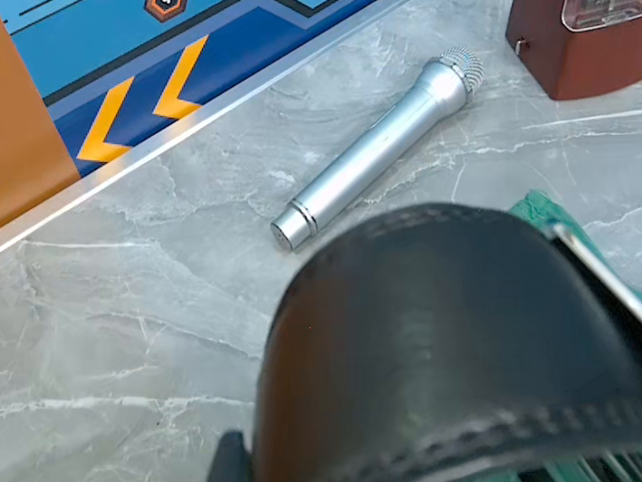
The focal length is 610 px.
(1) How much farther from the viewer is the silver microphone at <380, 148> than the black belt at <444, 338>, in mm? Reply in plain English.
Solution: Estimated 418 millimetres.
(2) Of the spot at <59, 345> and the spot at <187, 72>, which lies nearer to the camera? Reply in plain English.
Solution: The spot at <59, 345> is closer to the camera.
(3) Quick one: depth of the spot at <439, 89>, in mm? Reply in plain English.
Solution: Roughly 518 millimetres from the viewpoint.
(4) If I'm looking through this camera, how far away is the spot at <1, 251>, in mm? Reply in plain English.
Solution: Looks like 507 millimetres.
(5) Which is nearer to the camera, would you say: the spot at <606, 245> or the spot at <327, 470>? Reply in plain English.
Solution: Closer: the spot at <327, 470>
